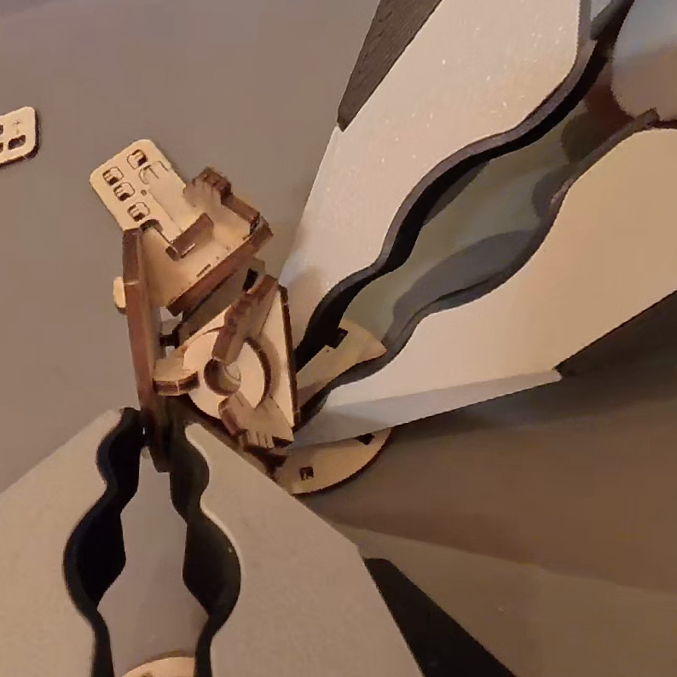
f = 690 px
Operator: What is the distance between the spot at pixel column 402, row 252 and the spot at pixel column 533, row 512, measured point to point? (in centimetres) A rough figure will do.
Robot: Looks like 7 centimetres.
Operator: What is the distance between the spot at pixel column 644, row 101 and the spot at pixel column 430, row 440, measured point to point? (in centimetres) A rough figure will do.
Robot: Looks like 8 centimetres.
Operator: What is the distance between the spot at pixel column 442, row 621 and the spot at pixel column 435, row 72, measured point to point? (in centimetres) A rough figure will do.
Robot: Looks like 9 centimetres.
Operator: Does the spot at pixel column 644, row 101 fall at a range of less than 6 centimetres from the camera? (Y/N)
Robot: N
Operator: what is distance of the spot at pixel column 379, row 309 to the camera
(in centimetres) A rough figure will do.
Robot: About 20 centimetres from the camera.
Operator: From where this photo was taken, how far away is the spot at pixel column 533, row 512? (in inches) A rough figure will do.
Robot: The depth is 7 inches.
